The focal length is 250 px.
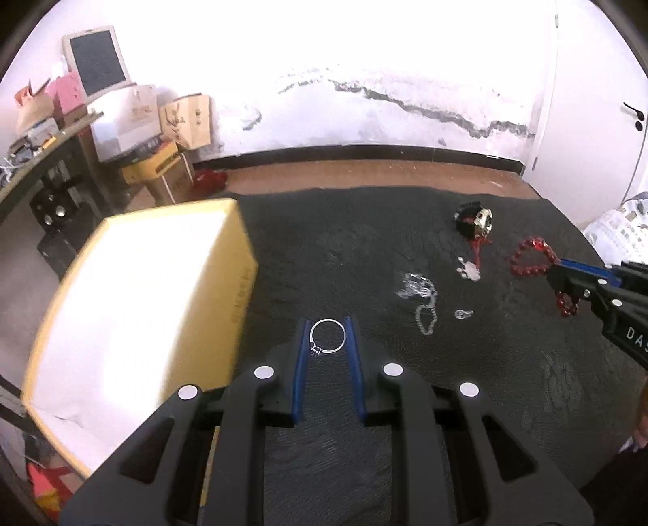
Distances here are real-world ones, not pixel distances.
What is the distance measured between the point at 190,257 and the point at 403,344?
0.722 ft

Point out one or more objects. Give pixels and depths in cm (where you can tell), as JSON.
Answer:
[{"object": "yellow box", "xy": [134, 324], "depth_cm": 14.7}, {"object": "bracelet", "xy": [531, 259]}, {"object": "black-and-gold ornament", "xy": [475, 221], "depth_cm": 31.6}, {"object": "dark cloth", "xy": [365, 243], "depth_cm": 34.0}, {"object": "white charm", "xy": [470, 269], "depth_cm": 29.4}, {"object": "desk", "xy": [37, 162]}]

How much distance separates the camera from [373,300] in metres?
0.277

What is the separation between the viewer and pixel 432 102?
1.160 meters

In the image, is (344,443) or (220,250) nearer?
(344,443)

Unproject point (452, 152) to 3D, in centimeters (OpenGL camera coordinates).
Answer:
(85.5, 73.7, -138.0)

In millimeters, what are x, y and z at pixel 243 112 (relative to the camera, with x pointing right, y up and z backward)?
(-483, 909, -1244)

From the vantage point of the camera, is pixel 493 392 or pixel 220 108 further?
pixel 220 108

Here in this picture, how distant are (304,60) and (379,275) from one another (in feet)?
4.425

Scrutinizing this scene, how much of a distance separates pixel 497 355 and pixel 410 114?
1472 mm

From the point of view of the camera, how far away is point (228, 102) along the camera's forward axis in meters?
1.185

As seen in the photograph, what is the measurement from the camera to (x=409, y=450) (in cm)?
4.4

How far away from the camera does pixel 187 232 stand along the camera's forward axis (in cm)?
21.7

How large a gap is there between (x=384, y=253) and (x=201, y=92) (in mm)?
1520

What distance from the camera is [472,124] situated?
1.214 meters

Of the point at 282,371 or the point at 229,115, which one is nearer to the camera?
the point at 282,371

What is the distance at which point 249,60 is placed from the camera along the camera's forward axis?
3.276ft

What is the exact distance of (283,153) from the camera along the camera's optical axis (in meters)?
1.460
